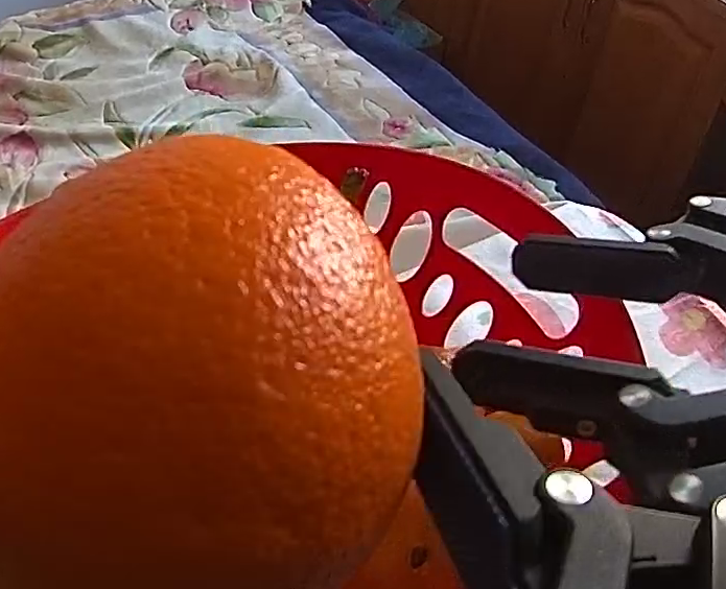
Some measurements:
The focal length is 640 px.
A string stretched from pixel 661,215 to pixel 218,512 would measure 1491 mm.
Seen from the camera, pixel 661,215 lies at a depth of 1367 mm.
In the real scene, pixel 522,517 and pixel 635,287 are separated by 128 mm, point to point.
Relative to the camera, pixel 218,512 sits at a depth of 71 mm.
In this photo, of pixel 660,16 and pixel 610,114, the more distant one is pixel 610,114.
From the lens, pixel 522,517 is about 81 mm away.
